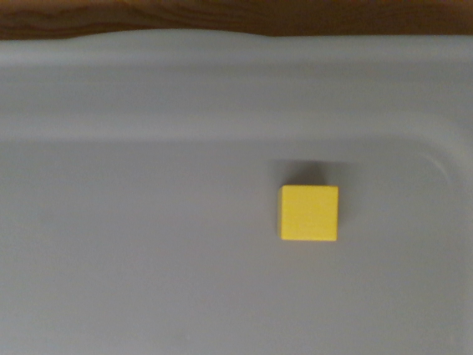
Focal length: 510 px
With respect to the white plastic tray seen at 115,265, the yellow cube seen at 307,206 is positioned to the right in the frame.
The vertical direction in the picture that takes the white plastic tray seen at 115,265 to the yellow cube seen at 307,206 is up.
